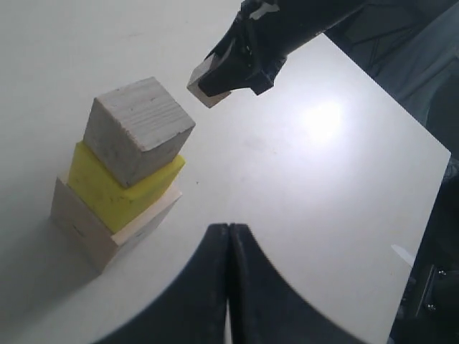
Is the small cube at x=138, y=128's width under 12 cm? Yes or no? Yes
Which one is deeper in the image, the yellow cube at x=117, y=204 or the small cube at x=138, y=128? The yellow cube
